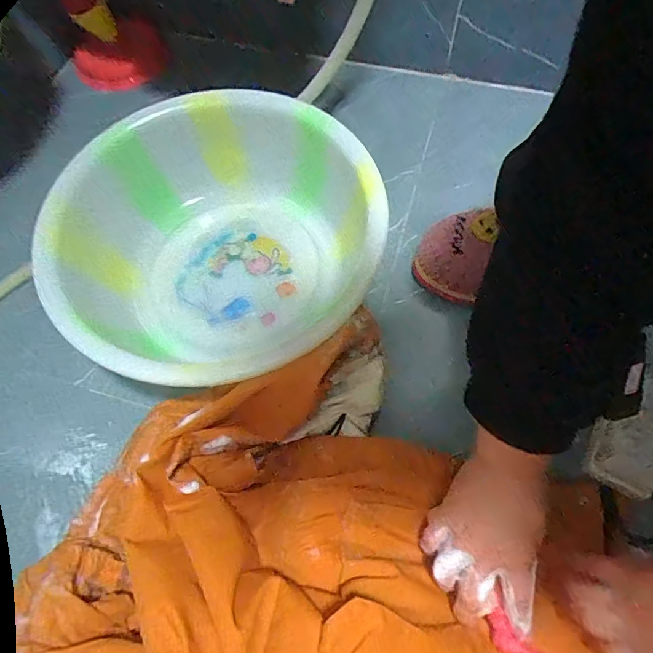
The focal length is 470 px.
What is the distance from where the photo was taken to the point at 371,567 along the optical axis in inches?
15.38

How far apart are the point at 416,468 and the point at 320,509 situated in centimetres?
9.6

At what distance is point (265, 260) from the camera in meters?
0.581

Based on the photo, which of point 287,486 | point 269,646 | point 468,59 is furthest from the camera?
point 468,59

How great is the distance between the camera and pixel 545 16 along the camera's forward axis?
25.12 inches

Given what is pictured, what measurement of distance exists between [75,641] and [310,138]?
1.789 feet

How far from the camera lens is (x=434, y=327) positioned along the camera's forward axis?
55.8 cm

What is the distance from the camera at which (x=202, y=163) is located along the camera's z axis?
23.11 inches

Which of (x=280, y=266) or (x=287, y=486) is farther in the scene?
(x=280, y=266)

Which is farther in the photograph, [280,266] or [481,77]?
[481,77]

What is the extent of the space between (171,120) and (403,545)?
1.708 feet

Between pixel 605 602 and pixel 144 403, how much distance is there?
0.456 metres

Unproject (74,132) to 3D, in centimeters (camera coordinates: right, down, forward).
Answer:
(-42.1, -32.4, 78.4)

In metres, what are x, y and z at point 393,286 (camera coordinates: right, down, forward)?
(0.081, -0.049, 0.567)

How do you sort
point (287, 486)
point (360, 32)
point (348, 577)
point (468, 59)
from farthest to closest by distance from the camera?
point (468, 59), point (360, 32), point (287, 486), point (348, 577)

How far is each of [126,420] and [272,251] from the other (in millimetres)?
260

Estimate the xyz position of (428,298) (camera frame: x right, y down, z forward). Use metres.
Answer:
(0.121, -0.033, 0.553)

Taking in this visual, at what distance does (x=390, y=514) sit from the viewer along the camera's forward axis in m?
0.424

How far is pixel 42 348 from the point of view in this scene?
0.547 meters

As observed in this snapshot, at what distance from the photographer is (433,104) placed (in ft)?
2.273

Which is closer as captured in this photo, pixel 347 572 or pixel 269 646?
pixel 269 646

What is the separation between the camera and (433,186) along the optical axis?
0.630m

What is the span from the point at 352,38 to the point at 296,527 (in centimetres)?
54.2
